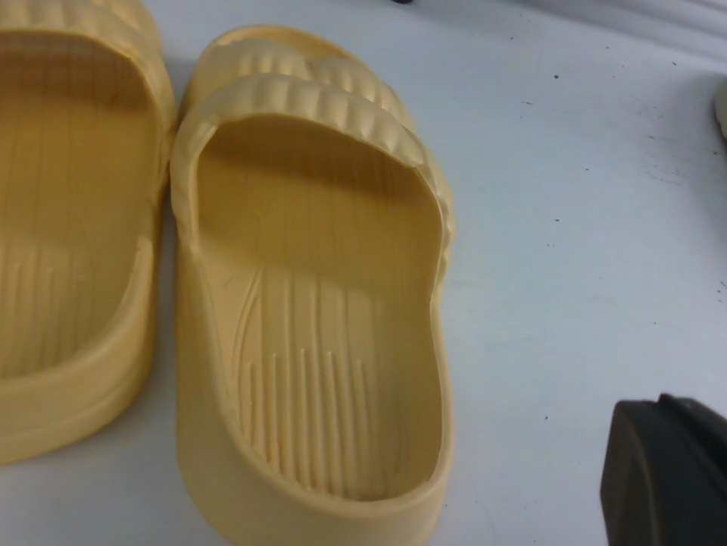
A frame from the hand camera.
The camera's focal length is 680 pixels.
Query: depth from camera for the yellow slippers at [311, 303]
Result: 23.8 cm.
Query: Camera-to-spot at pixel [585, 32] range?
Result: 49.3 cm.
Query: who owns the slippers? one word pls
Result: Unknown
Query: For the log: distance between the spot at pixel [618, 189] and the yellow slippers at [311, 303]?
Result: 20.8 cm.
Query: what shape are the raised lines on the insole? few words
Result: long, thin parallel ridges
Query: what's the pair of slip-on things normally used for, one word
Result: Footwear
